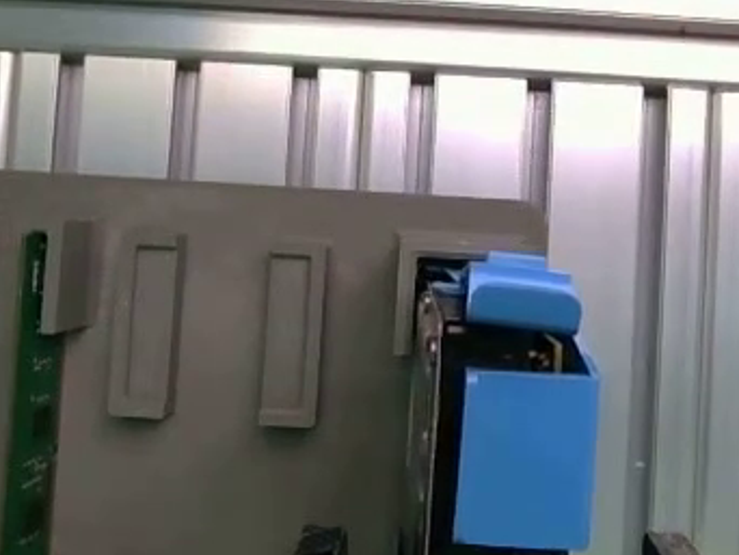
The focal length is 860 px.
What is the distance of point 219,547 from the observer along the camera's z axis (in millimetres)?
287

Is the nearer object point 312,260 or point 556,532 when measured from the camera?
point 556,532

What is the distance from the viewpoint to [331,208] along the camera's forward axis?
279mm

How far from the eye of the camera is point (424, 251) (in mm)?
263

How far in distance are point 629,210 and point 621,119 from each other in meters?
0.031

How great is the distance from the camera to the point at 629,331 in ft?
0.927

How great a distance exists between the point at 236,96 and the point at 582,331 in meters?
0.140

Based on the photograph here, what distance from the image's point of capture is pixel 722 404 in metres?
0.282

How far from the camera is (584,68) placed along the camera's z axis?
0.279 m

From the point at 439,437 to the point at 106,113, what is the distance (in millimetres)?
202

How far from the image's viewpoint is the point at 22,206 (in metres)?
0.284

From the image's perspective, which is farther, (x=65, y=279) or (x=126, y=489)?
(x=126, y=489)

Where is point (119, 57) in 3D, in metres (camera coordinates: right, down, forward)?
(-0.084, -0.075, 0.290)

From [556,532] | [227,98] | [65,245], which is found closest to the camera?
[556,532]

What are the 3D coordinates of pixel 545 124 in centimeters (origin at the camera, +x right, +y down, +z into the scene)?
(6.0, -5.2, 28.3)

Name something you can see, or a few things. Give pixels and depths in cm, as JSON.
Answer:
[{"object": "green memory stick", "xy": [29, 420], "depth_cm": 26.8}, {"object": "blue carrier", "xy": [521, 452], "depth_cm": 12.8}]

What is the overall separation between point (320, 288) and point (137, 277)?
0.058m

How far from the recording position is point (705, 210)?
280 millimetres
